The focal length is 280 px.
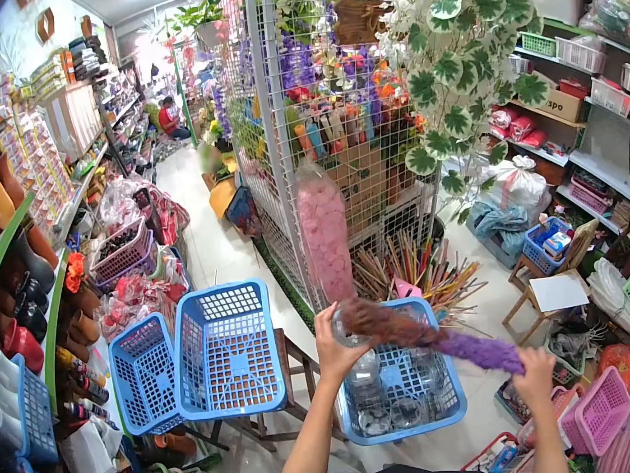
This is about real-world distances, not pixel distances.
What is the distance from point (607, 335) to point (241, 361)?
6.148ft

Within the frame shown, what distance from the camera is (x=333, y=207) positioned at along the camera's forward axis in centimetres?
85.5

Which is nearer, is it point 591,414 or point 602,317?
point 591,414

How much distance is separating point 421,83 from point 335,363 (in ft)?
1.880

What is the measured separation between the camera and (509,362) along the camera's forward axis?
0.350 metres

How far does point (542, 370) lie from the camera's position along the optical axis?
12.51 inches

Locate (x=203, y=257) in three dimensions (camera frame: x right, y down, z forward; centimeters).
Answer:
(-96.4, 18.0, 222.9)

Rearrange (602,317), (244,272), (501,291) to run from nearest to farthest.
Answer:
(602,317)
(501,291)
(244,272)

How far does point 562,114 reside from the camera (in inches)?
48.71

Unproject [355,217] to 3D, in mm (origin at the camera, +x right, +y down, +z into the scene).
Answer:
(164, -78, 1121)

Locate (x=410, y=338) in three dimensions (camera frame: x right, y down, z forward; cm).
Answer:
(15.7, 17.6, 42.8)

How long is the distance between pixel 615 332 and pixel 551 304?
520mm

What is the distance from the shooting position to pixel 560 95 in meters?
1.188

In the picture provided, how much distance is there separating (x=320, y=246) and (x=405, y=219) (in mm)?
602

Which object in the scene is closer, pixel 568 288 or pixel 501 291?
pixel 568 288

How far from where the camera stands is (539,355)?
13.76 inches

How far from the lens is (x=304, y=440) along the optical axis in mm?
384

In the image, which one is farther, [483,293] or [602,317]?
[483,293]

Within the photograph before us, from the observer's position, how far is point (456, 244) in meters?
1.821

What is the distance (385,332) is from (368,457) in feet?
3.727

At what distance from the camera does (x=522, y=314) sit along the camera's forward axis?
141.9 cm

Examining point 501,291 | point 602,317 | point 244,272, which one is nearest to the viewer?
point 602,317

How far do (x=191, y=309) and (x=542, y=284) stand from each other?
162.5cm
